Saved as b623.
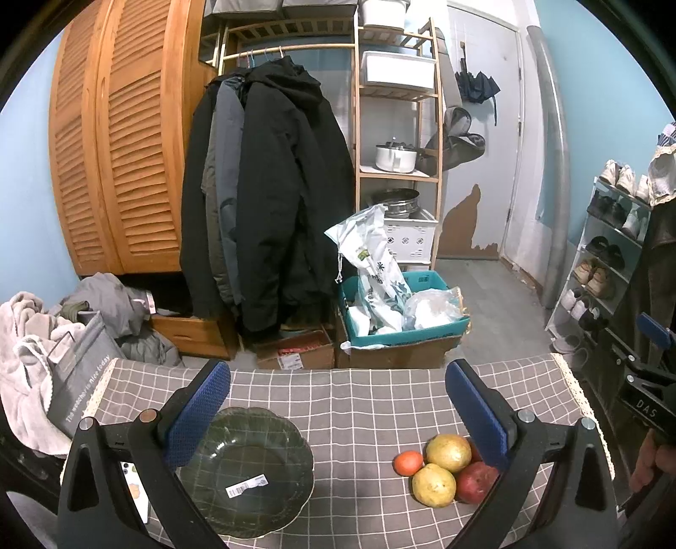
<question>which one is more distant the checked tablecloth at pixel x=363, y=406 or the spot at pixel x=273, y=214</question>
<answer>the spot at pixel x=273, y=214</answer>
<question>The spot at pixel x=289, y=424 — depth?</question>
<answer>0.377 m</answer>
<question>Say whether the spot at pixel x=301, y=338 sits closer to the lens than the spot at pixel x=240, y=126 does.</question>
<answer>no</answer>
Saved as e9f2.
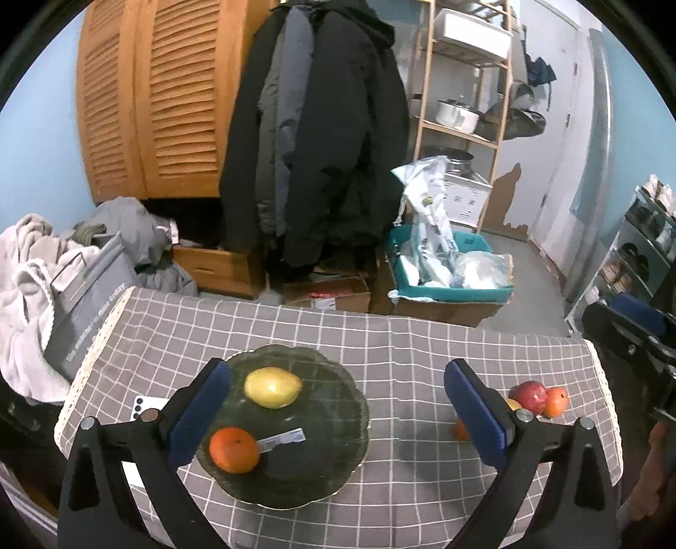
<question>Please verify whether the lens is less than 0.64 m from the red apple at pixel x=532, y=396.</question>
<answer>yes</answer>
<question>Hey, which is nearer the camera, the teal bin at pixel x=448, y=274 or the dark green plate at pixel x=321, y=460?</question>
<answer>the dark green plate</answer>
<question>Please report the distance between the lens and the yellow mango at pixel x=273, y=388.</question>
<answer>0.332 m</answer>
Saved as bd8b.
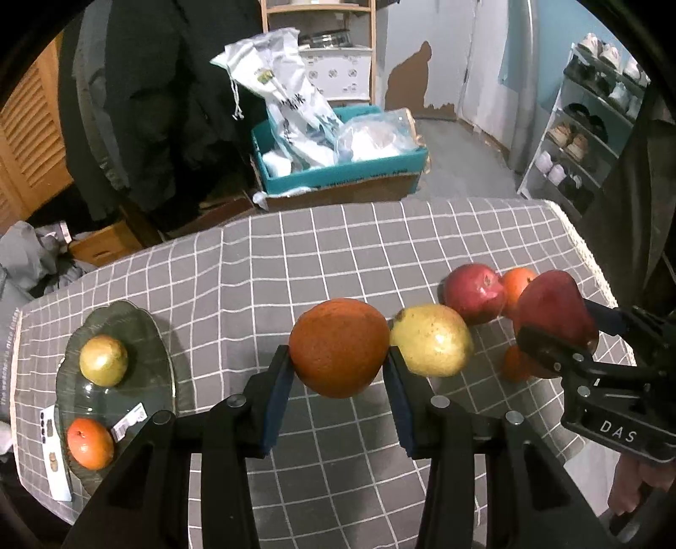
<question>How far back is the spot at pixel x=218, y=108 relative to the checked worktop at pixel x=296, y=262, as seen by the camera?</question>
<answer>0.105 m</answer>
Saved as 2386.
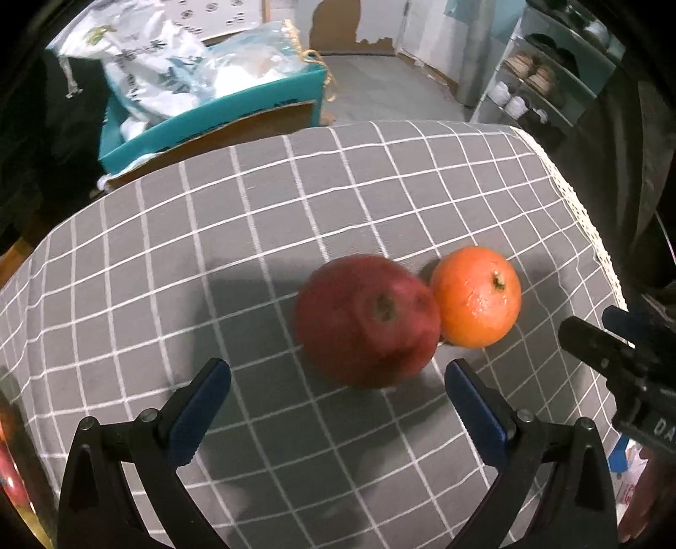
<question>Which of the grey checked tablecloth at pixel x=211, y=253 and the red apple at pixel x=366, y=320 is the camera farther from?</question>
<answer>the grey checked tablecloth</answer>
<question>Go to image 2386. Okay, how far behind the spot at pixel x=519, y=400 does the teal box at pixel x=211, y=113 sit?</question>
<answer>0.111 m</answer>
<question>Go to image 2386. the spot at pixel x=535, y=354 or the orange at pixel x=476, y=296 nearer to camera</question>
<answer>the orange at pixel x=476, y=296</answer>
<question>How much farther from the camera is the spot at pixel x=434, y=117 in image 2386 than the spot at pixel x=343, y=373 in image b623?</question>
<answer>0.381 m</answer>
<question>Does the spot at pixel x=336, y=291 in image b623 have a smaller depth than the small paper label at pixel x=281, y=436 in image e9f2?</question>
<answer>no</answer>
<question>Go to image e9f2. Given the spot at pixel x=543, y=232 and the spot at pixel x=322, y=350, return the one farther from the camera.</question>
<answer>the spot at pixel x=543, y=232</answer>
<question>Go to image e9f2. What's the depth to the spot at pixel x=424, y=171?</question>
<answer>0.587 m</answer>
